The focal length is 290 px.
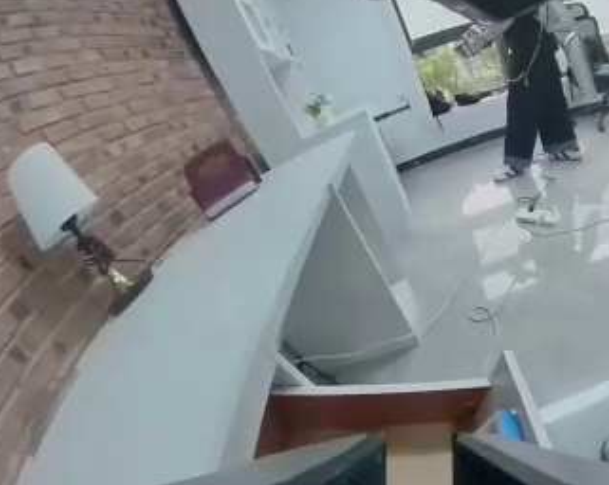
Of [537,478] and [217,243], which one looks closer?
[537,478]

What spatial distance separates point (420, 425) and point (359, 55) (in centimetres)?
266.2

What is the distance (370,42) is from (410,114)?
27.24 inches

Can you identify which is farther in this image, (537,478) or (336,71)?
(336,71)

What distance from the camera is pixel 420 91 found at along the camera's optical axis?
220.7cm

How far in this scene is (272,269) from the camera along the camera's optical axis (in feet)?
0.998

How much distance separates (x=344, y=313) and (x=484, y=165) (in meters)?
1.658

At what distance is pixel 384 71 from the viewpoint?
7.365 ft

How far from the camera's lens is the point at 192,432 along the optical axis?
0.165 meters

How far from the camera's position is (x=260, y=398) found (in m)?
0.258

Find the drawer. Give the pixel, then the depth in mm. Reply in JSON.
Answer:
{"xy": [374, 415], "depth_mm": 312}

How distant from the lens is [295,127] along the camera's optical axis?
4.931 ft

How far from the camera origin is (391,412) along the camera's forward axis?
0.993 ft

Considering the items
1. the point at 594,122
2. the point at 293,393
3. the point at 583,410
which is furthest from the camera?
the point at 594,122

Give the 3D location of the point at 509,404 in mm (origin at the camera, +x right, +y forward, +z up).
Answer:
(201, 210, -168)

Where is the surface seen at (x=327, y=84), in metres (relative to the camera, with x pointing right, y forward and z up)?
(0.123, 2.400, 1.352)

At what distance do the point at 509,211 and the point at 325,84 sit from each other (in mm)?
1889

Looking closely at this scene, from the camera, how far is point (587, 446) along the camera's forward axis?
324 millimetres
